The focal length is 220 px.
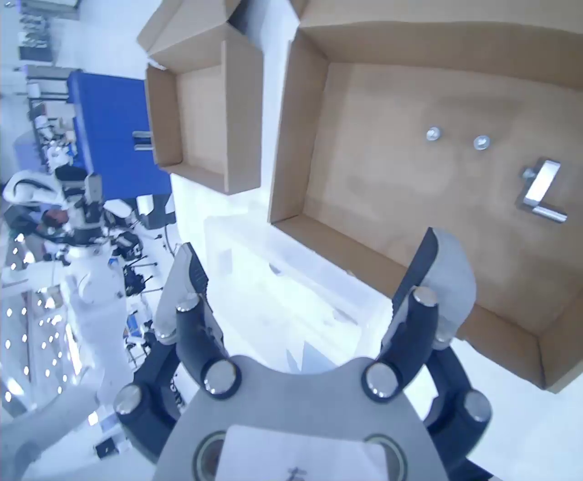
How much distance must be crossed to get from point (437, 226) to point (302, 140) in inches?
7.15

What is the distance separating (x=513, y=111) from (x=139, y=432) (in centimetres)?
29.5

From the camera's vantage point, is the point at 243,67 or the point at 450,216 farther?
the point at 243,67

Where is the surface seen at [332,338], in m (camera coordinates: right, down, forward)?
(0.056, 0.185, 0.373)

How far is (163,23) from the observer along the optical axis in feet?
1.402

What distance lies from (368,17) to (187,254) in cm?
21.8

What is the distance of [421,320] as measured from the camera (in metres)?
0.071

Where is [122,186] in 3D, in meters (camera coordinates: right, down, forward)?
(-0.975, -0.247, 1.137)

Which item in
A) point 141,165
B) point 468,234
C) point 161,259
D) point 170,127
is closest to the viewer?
point 468,234

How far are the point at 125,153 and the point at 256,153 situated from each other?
119.7 centimetres

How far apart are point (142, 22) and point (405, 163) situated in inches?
131.38

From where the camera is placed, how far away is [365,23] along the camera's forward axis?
168 millimetres

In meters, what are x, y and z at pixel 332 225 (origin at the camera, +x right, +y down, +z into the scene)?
(0.048, -0.007, 0.309)

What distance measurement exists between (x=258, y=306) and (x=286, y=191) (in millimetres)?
250

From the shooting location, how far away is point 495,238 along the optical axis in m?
0.199

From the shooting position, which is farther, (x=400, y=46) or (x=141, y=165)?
(x=141, y=165)

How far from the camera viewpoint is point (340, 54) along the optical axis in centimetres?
23.0

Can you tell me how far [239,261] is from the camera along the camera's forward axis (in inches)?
17.51

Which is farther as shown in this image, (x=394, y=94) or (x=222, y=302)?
(x=222, y=302)

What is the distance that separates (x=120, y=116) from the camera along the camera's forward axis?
106.9cm

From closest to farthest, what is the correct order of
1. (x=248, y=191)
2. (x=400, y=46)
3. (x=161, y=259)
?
(x=400, y=46), (x=248, y=191), (x=161, y=259)

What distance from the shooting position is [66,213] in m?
0.381

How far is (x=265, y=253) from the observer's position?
27.1cm
